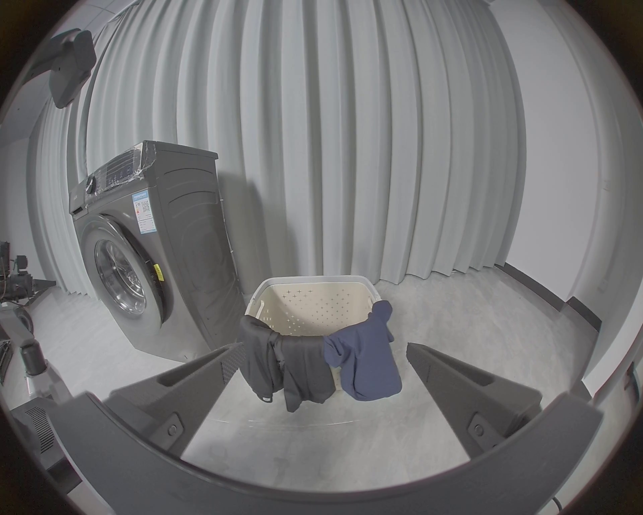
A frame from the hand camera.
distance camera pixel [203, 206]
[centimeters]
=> 56 cm.
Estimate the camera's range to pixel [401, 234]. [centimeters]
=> 101 cm.
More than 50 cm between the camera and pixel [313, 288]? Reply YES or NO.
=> YES.
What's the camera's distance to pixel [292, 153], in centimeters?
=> 81 cm.
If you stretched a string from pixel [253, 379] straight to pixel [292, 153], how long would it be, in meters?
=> 0.95 m.
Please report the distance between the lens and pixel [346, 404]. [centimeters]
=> 49 cm.
